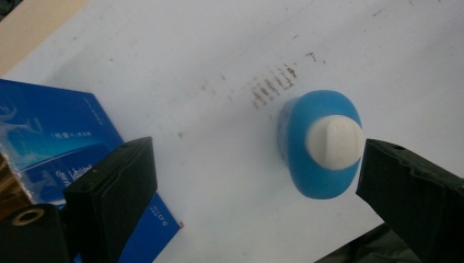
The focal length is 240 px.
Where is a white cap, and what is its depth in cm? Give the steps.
Pixel: (335, 139)
Endpoints: (309, 155), (360, 129)
Size in the image = √((360 − 309)² + (155 − 129)²) = 57 px
Real size ≈ 3.2 cm
Distance = focal length × real size / size in the image = 240 × 3.2 / 57 = 13.5 cm
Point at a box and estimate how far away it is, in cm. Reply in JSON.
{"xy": [58, 134], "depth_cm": 25.7}
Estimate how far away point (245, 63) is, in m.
0.33
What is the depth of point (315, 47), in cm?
31.7
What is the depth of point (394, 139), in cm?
31.1
